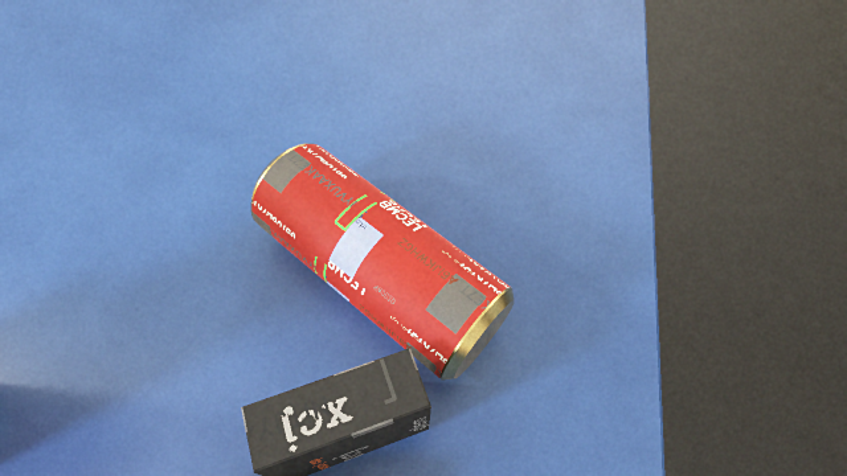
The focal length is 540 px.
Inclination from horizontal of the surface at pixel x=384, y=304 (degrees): 55
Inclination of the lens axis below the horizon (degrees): 61
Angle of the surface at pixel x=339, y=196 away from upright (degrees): 85
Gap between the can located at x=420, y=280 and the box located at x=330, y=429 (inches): 0.2
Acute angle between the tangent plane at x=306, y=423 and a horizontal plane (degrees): 0
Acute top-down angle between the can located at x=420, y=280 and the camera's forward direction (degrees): 51
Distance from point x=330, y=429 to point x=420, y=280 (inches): 2.8
